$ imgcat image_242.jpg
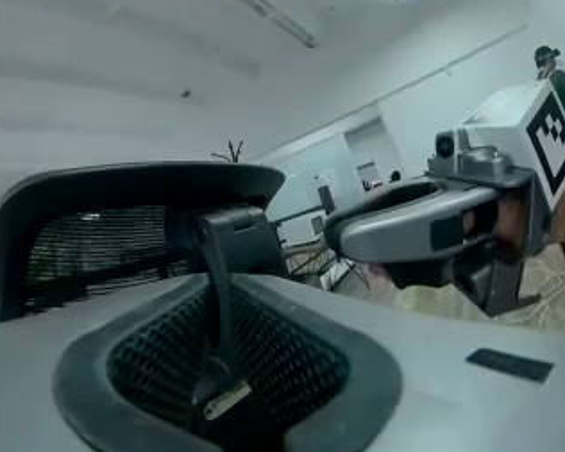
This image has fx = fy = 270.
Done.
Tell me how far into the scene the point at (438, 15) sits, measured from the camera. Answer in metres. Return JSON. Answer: {"value_m": 3.53}
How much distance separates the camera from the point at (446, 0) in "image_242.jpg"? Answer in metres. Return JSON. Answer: {"value_m": 3.38}
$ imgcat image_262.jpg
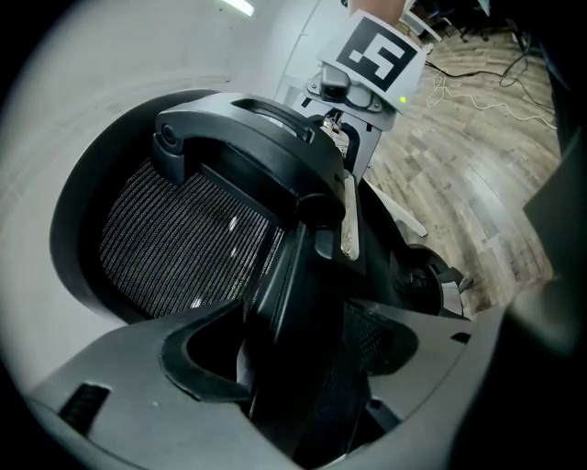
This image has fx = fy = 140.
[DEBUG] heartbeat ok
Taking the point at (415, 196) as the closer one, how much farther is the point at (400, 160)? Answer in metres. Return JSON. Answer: {"value_m": 0.37}
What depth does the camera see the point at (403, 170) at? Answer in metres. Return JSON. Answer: {"value_m": 1.49}
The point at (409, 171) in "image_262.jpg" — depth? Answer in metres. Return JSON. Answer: {"value_m": 1.38}
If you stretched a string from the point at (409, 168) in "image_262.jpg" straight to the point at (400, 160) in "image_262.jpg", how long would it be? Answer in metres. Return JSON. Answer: {"value_m": 0.30}
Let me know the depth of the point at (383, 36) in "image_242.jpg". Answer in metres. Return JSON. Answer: {"value_m": 4.03}
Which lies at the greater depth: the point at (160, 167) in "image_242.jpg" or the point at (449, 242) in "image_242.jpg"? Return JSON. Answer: {"value": "point at (160, 167) in \"image_242.jpg\""}
